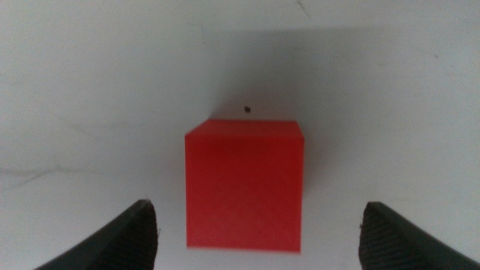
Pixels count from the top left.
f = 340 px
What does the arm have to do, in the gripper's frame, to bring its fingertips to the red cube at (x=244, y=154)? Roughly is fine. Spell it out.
Left by zero centimetres, up by two centimetres, forward by three centimetres.
